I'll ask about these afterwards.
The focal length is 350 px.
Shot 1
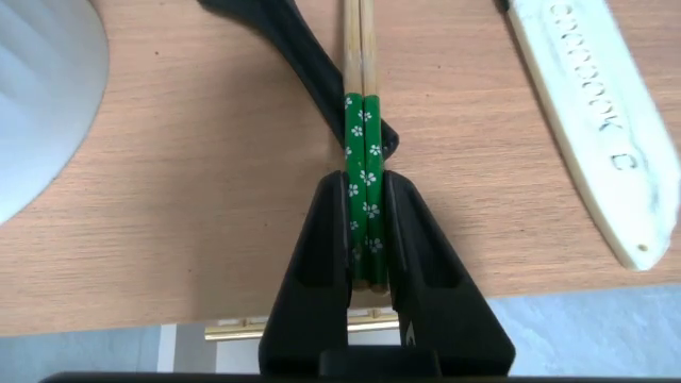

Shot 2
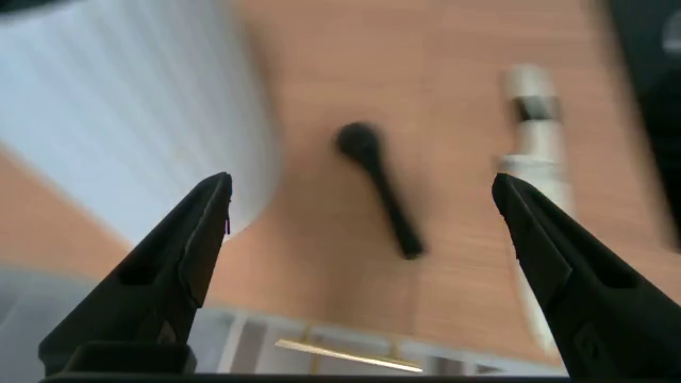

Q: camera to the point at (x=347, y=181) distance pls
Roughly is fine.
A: About 34 cm
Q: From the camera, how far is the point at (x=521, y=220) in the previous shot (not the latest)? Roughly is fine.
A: About 16 cm
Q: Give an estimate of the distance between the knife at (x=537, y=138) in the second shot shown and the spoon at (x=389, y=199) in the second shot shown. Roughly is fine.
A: About 18 cm
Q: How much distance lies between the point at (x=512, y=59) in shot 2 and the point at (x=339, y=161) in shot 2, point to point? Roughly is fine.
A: About 28 cm
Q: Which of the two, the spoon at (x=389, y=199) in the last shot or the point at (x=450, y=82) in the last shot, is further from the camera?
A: The point at (x=450, y=82) in the last shot
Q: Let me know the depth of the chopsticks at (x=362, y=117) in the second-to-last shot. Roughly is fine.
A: About 15 cm
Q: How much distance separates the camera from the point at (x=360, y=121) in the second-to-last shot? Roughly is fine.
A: About 14 cm
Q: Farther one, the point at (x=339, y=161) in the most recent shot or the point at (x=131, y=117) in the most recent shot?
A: The point at (x=339, y=161) in the most recent shot
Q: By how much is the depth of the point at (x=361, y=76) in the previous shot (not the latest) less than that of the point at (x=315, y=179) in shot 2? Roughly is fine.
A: 18 cm
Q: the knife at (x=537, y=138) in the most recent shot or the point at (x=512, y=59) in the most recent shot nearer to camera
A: The knife at (x=537, y=138) in the most recent shot
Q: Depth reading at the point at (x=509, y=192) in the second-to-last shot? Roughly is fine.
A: About 16 cm
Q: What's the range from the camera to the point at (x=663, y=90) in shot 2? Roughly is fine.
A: About 40 cm
